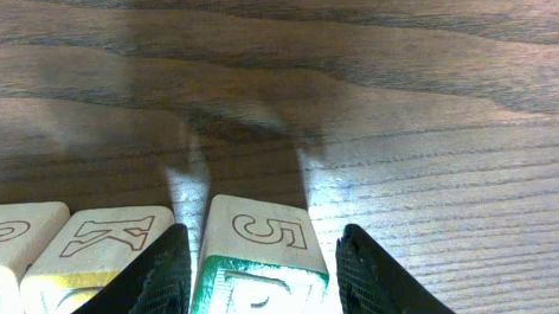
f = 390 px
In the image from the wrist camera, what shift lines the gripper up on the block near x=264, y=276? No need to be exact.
right by 2mm, down by 2mm
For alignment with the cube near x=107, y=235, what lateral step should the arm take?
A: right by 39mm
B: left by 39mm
B
